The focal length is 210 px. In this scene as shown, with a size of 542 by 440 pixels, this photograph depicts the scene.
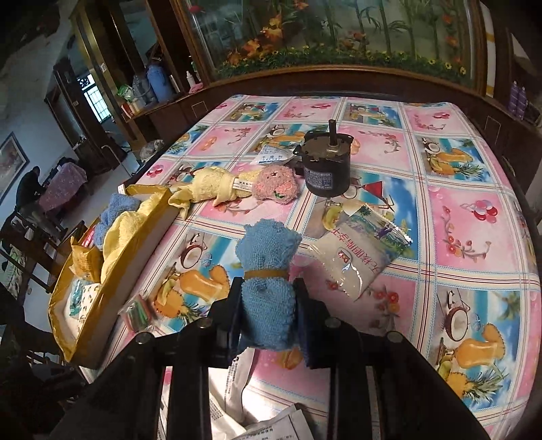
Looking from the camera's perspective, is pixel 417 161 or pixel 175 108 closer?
pixel 417 161

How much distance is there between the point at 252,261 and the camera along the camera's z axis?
0.373ft

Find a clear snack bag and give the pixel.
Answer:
(359, 254)

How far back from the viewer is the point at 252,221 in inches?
9.88

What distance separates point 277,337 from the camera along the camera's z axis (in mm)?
90

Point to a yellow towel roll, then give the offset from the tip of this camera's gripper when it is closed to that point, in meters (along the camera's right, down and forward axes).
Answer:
(210, 184), offset (-0.077, -0.095, 0.133)

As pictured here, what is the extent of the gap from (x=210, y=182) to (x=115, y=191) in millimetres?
2822

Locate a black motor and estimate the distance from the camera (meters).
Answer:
[322,169], 0.214 meters

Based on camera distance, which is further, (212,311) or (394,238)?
(394,238)

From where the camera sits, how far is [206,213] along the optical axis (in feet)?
0.924

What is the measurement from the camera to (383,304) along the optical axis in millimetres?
156

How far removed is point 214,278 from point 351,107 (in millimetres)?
460

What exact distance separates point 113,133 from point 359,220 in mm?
4360

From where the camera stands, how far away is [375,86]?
83.4 centimetres

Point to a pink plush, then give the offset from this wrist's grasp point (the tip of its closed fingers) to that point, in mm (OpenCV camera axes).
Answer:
(276, 184), offset (8, -90, 116)

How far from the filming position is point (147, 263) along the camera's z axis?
0.824ft

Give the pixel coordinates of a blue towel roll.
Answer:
(268,264)

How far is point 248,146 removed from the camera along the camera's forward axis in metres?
0.373

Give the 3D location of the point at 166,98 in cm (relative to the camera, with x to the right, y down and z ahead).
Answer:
(-83.1, -106.0, 129.6)

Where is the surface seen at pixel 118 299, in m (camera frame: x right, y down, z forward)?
(-0.191, 0.088, 0.204)

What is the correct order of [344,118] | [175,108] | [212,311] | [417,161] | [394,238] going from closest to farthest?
[212,311]
[394,238]
[417,161]
[344,118]
[175,108]

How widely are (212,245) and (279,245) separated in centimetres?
15.1
